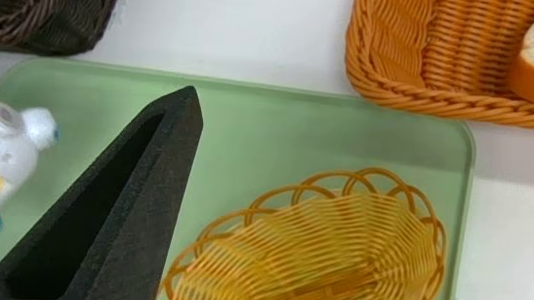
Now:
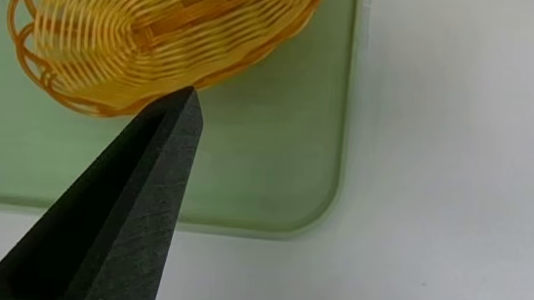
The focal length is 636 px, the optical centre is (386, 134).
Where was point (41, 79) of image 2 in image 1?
out of view
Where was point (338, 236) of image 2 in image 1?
out of view
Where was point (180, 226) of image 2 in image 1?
out of view
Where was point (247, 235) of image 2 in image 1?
out of view
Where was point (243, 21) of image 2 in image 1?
out of view
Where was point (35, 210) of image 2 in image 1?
out of view
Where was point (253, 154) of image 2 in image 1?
out of view
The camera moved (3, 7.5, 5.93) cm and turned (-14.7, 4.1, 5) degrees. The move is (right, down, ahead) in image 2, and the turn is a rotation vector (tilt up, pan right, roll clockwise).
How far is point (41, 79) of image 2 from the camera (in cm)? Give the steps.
In image 1: out of view, so can't triangulate
Depth by eye ≈ 31.7 cm
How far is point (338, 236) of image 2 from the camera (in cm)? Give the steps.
In image 1: out of view, so can't triangulate
Depth by eye ≈ 35.0 cm
